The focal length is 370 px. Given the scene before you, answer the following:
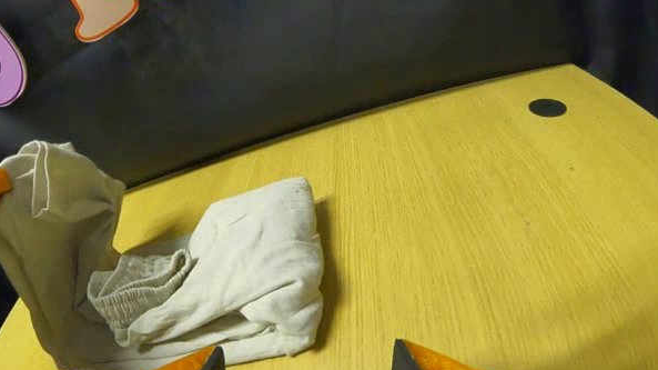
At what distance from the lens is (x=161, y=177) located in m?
0.686

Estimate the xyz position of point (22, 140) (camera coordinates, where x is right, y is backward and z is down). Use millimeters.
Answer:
(-632, -532, -119)

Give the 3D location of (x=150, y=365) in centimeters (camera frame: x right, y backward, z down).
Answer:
(-18.3, -29.1, 21.1)

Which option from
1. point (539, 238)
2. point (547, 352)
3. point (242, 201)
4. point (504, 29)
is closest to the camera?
point (547, 352)

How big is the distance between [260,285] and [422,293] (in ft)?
0.446

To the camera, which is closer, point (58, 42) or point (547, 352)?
point (547, 352)

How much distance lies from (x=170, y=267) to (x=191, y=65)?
0.368m

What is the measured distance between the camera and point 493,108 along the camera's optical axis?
1.529 feet

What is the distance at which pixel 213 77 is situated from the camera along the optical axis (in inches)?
20.72

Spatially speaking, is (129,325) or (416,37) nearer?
(129,325)

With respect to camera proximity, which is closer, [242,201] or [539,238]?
[539,238]

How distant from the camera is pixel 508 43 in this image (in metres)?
0.484

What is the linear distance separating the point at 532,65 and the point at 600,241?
410mm

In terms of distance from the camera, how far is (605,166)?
0.301m

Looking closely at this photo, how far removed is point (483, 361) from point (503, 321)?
1.52 inches

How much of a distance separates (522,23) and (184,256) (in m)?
0.604

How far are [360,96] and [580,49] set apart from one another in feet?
1.411

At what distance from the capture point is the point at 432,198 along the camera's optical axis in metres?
0.368

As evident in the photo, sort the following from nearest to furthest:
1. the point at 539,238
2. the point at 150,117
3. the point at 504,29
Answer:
the point at 539,238 → the point at 504,29 → the point at 150,117

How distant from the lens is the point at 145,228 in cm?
53.8

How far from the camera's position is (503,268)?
0.267 meters

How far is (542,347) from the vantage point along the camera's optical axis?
196 millimetres

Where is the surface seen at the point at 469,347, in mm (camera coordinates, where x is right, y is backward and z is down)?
(106, -222, 132)
